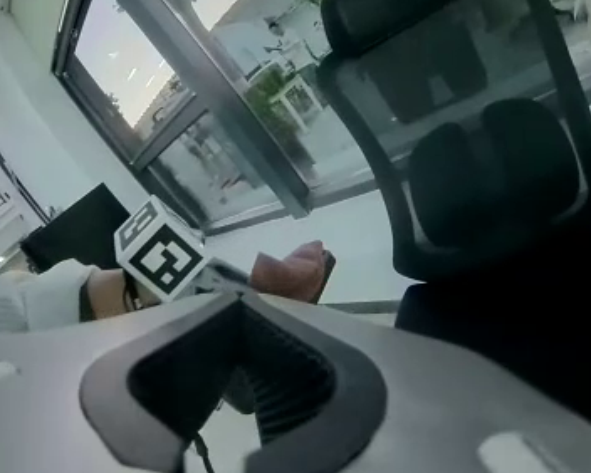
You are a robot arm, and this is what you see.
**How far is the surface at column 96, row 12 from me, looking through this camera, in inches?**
25.5 in

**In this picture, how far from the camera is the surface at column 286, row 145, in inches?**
41.0 in

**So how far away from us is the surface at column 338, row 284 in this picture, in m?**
0.989 m

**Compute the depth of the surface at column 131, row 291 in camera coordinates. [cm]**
24.6 cm

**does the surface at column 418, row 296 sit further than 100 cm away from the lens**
no

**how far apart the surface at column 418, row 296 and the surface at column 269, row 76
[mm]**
843 mm

